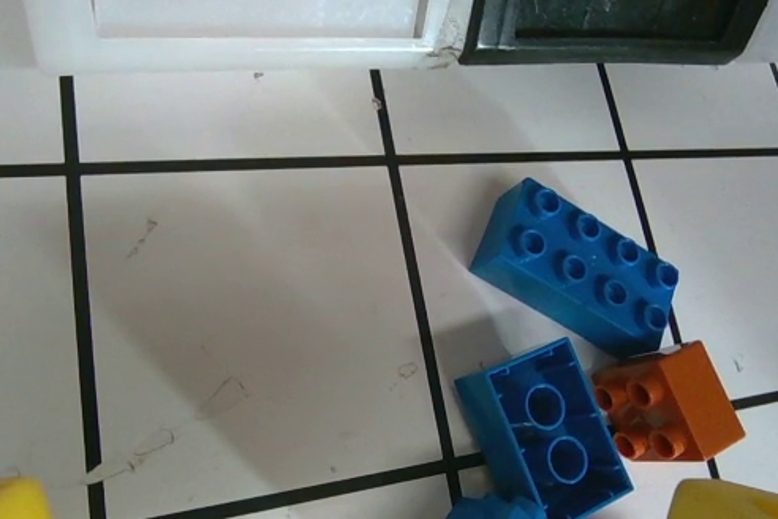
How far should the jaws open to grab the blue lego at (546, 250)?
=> 0.04 metres.
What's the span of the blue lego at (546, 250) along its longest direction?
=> 0.07 metres.
